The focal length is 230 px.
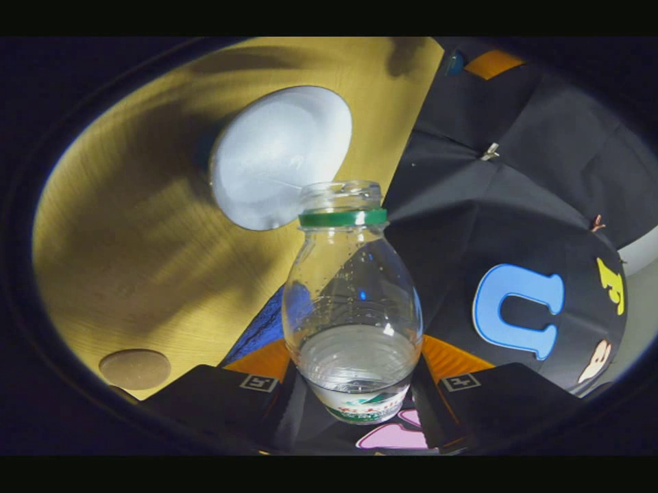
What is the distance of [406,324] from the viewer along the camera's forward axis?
8.6cm

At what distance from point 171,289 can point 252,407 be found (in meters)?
0.11

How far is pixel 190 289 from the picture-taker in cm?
14.4

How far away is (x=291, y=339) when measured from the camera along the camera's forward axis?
0.305 ft

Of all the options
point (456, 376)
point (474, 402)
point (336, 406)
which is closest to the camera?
point (474, 402)

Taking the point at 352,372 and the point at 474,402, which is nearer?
the point at 474,402

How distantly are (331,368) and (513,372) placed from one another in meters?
0.08

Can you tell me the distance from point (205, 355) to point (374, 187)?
0.23m

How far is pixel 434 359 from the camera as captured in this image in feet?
0.30

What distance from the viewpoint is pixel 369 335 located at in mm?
83

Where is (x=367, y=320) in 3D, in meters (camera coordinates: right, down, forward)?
(0.015, 0.032, 0.083)

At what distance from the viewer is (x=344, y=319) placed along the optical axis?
84 mm

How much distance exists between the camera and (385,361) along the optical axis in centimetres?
8.3

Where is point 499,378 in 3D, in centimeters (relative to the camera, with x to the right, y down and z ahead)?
(7.0, 6.1, 5.7)

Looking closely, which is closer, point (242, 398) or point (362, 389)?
point (242, 398)

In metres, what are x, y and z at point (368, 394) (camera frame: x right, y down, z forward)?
(0.017, 0.078, 0.083)

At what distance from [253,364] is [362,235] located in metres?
0.09

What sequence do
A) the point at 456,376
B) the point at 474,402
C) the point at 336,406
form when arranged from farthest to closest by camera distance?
the point at 336,406 > the point at 456,376 > the point at 474,402

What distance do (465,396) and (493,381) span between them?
0.02 m

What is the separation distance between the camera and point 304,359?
0.09 metres

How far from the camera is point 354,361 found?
0.08 meters

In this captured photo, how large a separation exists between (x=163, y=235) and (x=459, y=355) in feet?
0.61
